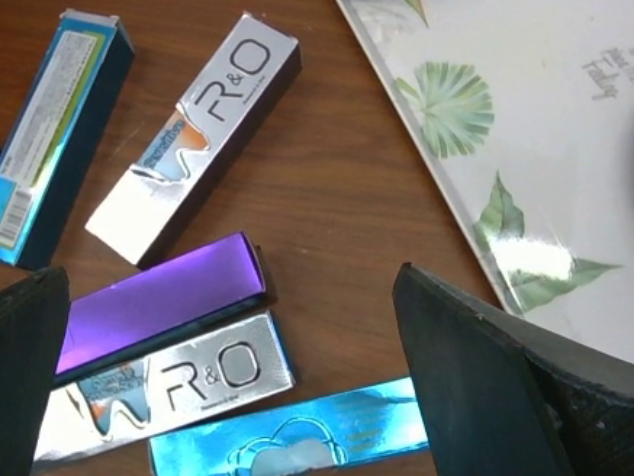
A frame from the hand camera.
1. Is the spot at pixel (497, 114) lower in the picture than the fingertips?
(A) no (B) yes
(A)
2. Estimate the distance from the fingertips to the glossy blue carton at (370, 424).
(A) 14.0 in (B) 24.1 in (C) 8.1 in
(C)
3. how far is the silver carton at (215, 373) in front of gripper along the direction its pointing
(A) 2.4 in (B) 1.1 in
(A)
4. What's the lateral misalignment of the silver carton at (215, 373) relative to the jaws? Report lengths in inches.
0.4 in to the left
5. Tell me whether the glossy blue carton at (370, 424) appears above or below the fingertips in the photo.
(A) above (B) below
(B)
